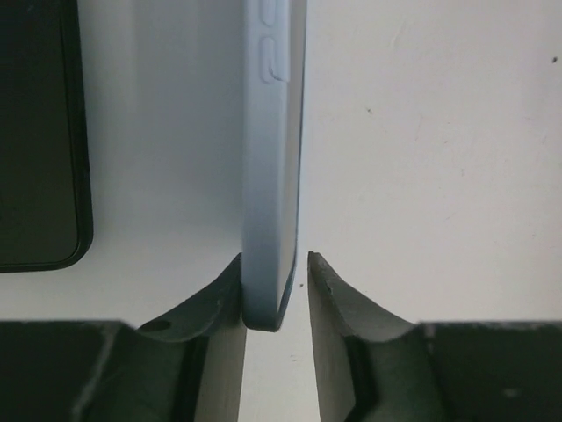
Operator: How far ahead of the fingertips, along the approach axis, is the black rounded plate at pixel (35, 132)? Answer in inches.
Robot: 0.8
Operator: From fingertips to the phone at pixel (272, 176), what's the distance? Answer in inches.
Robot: 2.5
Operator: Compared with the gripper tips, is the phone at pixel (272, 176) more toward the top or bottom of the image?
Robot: top
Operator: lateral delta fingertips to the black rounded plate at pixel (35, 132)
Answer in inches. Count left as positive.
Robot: 3.5
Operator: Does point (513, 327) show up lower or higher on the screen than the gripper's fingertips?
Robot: lower
